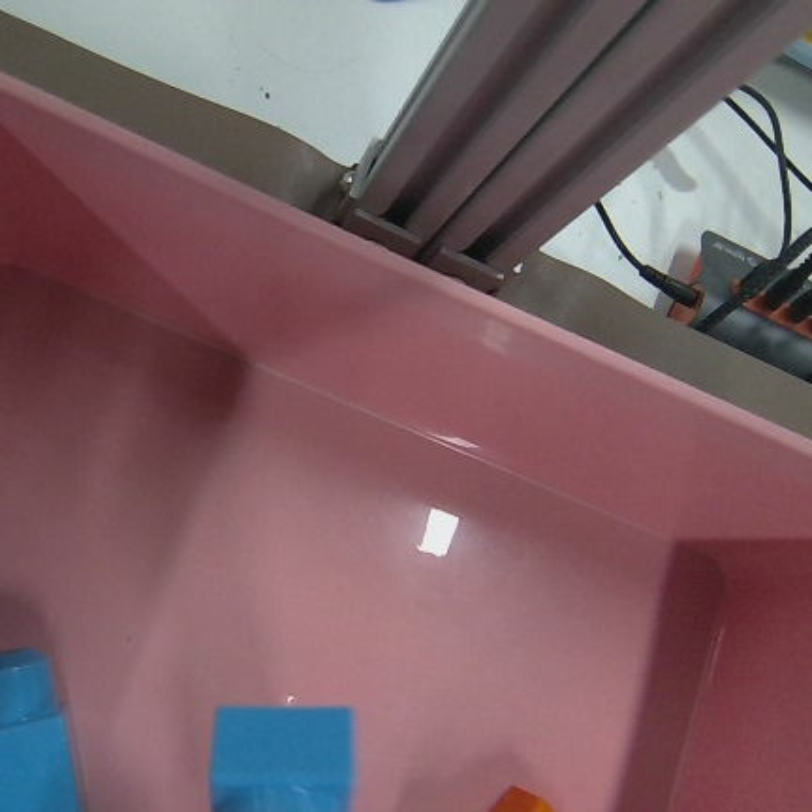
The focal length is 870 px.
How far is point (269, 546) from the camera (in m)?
0.31
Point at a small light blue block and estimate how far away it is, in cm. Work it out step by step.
Location: (282, 775)
Endpoints: (213, 805), (348, 805)
Size in the image = 348 - 213 = 135 px
Physical size ≈ 2.6 cm
Depth = focal length * physical size / size in the image = 870 * 2.6 / 135 = 16.8 cm
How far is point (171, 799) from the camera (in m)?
0.29
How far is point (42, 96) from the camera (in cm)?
21.5
